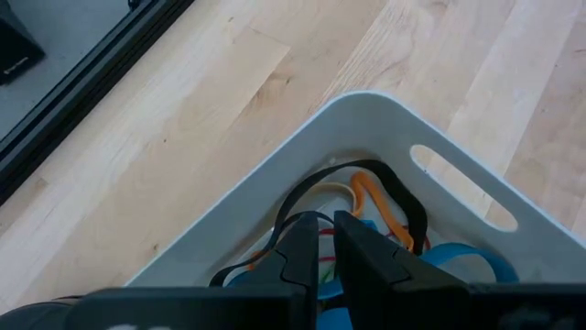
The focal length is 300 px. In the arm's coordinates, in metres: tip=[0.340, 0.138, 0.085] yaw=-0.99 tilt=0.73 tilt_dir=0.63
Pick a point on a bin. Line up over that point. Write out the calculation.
Bin: at (394, 128)
Spot straight below the gripper: (318, 248)
Gap right in the image ≈ 0.039 m
Gap up in the image ≈ 0.050 m
Image right, in the arm's axes = (cos(yaw), sin(yaw)) = (cos(-0.99), sin(-0.99)) = (0.549, -0.836)
Image up, in the arm's axes = (-sin(yaw), cos(yaw)) = (0.836, 0.549)
Move = gap right × image right + gap up × image up = 0.039 × (0.549, -0.836) + 0.050 × (0.836, 0.549) = (0.063, -0.005) m
New position = tip + move = (0.340, 0.138) + (0.063, -0.005) = (0.403, 0.133) m
Length of the move = √(0.063² + (-0.005)²) = 0.063 m
Already lined up (within 0.02 m)? 0.063 ≥ 0.02, so no
